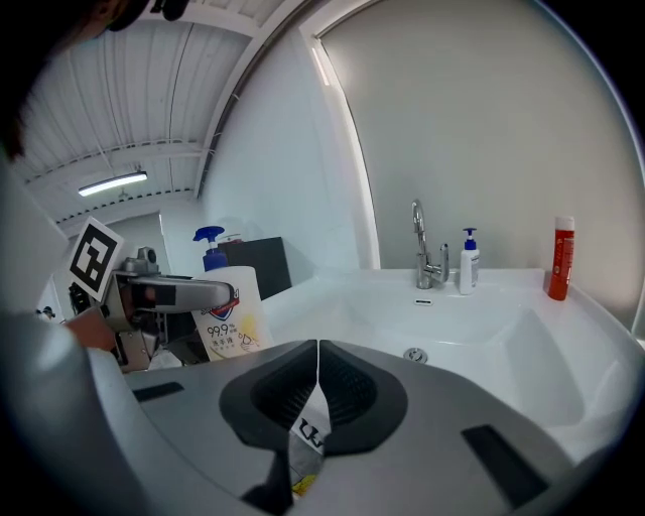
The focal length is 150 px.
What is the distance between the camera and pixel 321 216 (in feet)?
2.245

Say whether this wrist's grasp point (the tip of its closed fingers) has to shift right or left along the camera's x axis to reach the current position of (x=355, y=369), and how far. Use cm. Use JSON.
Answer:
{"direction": "right", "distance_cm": 2.4}

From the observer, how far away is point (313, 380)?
0.096 meters

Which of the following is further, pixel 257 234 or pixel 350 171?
pixel 257 234

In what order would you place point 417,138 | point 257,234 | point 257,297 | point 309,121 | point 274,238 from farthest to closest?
point 257,234 → point 274,238 → point 309,121 → point 417,138 → point 257,297

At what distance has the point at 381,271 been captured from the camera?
0.541 m

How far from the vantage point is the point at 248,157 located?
1.043 m

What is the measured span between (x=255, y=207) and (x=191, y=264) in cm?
295.2

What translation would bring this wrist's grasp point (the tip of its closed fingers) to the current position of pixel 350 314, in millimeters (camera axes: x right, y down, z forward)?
(108, 136, 405)

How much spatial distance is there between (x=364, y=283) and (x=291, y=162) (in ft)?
2.365

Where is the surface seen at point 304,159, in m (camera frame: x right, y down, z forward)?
(-0.081, -0.501, 0.673)

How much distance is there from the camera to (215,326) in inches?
5.47

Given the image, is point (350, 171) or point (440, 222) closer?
point (440, 222)

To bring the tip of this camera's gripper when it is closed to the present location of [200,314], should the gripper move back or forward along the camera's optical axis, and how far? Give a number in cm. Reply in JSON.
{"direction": "forward", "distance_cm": 2.7}

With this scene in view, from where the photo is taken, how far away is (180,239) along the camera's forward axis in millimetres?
2648

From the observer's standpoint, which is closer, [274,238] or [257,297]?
[257,297]

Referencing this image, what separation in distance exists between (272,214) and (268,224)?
0.089 meters

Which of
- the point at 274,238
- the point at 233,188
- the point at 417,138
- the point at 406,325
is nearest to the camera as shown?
the point at 406,325

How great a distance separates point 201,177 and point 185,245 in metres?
1.497

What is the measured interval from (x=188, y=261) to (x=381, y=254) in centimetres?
381.5

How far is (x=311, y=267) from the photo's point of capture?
81.0 centimetres

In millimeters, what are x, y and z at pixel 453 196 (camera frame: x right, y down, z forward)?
(494, -243, 442)

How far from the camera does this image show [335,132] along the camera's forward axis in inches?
21.03

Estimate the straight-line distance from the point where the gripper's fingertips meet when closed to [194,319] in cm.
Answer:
14.6

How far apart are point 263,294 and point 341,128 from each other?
0.952 metres

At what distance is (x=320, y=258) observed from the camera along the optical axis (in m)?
0.750

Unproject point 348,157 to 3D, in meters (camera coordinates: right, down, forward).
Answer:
(0.117, -0.449, 0.585)
